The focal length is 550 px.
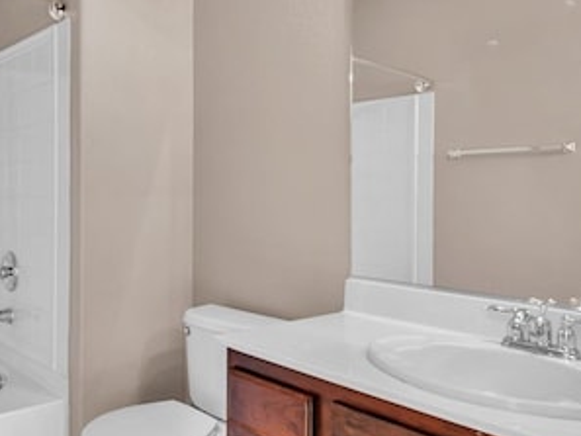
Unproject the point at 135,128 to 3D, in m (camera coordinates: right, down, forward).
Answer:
(-0.63, -0.37, 2.16)

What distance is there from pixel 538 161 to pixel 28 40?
6.47 ft

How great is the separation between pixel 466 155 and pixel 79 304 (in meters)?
1.40

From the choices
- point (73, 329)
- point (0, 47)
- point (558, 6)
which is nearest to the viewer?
point (558, 6)

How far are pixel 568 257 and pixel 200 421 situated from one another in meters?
1.19

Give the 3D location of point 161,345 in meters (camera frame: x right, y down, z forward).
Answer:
(-0.56, 0.54, 2.33)

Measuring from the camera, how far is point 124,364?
7.14 feet

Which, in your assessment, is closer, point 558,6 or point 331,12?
point 558,6

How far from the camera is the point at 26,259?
2.28m

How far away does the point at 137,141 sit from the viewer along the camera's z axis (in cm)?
217

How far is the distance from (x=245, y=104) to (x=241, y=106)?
0.02 m

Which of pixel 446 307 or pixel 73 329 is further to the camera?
pixel 73 329

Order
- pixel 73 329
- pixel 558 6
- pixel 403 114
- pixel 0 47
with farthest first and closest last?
1. pixel 0 47
2. pixel 73 329
3. pixel 403 114
4. pixel 558 6

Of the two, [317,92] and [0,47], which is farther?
[0,47]

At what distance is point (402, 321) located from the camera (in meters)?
1.69

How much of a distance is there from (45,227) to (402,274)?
54.7 inches

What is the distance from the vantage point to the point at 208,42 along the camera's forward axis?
2.30 m

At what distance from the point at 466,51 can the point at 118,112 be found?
4.04ft

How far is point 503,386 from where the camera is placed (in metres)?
1.38

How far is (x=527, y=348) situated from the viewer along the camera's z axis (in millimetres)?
1409

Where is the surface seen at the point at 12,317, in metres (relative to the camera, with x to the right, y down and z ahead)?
(-1.28, 0.47, 2.36)

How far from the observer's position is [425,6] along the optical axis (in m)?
1.68

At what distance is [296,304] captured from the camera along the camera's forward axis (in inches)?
81.5
